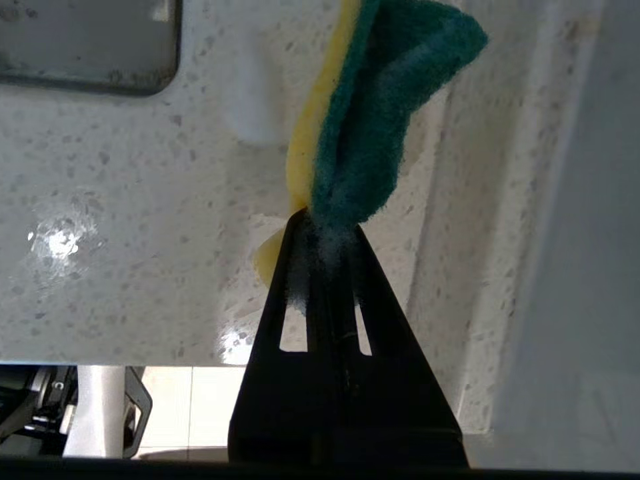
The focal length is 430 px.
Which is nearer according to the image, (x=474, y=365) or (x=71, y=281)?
(x=71, y=281)

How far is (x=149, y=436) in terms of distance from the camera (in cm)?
105.3

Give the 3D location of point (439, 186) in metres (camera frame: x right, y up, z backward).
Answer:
(0.046, 0.021, -0.173)

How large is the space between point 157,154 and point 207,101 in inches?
1.01

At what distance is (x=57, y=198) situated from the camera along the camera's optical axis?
14.3 centimetres

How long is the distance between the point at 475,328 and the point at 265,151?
0.111 m

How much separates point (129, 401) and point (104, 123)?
0.857 metres

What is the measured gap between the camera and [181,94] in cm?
14.2

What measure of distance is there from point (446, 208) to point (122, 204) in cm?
12.3

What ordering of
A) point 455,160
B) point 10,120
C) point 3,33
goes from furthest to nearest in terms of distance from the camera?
point 3,33
point 455,160
point 10,120

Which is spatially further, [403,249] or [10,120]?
[403,249]

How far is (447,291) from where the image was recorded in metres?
0.180

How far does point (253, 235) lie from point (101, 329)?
0.069m

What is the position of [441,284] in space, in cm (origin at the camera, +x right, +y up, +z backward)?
(4.9, -1.8, -18.0)

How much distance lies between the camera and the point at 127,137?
14.2 cm

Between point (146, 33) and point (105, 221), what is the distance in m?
0.224

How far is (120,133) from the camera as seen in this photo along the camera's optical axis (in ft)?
0.465

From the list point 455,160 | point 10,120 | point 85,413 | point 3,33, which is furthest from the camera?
point 85,413

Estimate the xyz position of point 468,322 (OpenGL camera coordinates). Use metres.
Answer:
(0.060, -0.034, -0.182)

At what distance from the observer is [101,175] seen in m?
0.144

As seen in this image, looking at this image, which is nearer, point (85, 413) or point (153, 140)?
point (153, 140)

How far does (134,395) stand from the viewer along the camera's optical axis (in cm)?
84.9

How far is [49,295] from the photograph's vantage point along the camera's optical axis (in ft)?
0.496
